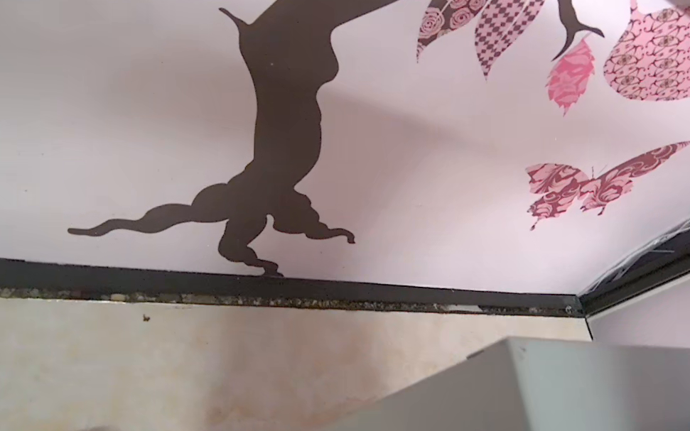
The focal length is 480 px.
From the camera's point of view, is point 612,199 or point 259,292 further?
point 612,199

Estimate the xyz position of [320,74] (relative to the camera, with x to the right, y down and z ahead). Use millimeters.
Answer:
(-15, -87, 322)

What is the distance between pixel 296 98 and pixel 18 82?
0.16 m

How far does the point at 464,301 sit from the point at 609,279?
28.5cm

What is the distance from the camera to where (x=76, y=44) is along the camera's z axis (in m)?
0.28

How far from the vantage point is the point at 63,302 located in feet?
1.32

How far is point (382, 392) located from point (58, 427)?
281mm

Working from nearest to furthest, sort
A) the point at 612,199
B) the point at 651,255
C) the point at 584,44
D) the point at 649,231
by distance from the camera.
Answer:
the point at 584,44 → the point at 612,199 → the point at 649,231 → the point at 651,255

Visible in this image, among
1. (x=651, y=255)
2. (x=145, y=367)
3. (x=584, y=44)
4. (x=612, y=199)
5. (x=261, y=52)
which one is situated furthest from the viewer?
(x=651, y=255)

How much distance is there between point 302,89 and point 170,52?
0.273 ft

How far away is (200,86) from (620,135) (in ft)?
1.23

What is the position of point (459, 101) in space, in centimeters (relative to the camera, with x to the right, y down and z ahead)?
(9.0, -8.2, 36.2)

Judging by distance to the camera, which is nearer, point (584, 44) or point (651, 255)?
point (584, 44)

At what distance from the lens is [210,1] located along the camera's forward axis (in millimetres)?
267

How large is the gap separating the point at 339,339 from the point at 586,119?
1.020 ft

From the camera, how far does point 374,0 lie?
27.7 centimetres

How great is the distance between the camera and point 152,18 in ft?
0.89

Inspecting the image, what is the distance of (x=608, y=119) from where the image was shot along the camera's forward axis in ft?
1.34

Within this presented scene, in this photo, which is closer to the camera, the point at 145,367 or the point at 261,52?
the point at 261,52

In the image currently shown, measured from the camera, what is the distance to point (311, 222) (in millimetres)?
473

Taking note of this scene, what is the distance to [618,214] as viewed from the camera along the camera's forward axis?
1.911 feet

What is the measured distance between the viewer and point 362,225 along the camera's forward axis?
49.5 cm

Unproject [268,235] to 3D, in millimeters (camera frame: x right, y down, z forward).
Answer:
(-71, 18, 468)
